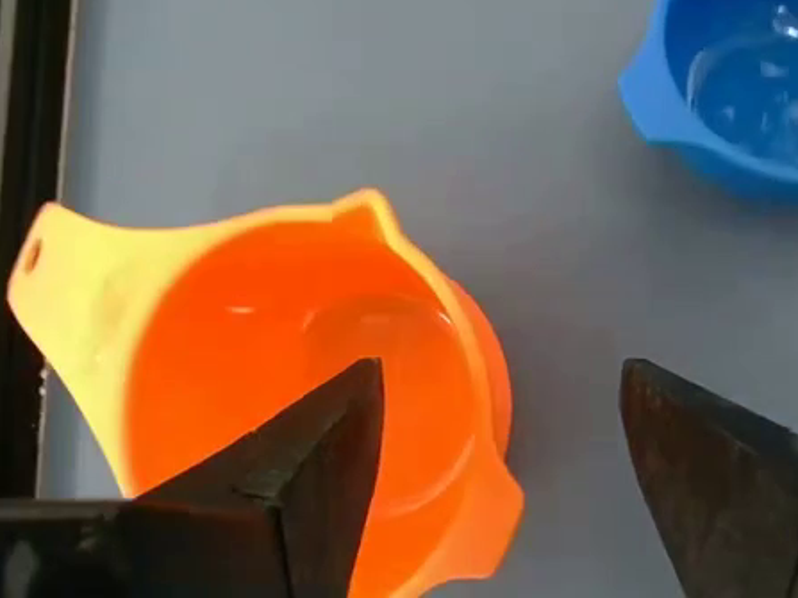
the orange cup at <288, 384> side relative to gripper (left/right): left
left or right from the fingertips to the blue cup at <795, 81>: right
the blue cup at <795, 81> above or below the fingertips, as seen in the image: above
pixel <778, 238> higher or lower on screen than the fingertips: higher
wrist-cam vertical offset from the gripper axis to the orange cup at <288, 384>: 1.9 cm down
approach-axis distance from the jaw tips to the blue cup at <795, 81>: 3.8 cm
